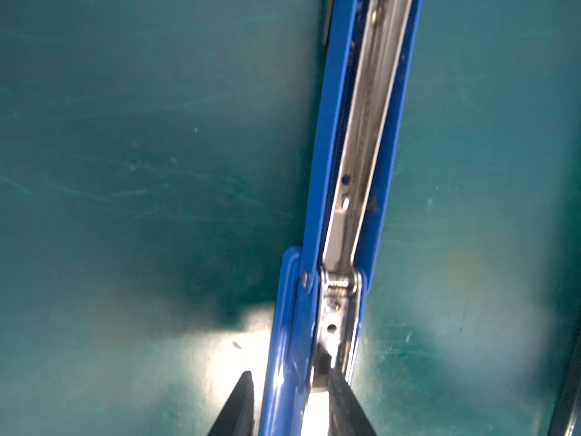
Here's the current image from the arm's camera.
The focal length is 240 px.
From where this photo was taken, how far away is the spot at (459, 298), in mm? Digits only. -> 131
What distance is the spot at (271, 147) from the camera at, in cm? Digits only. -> 10.3
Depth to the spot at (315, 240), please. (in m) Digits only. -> 0.092
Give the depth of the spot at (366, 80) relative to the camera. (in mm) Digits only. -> 88
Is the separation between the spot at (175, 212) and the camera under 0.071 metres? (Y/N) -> N
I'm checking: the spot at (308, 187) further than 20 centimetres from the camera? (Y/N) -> N
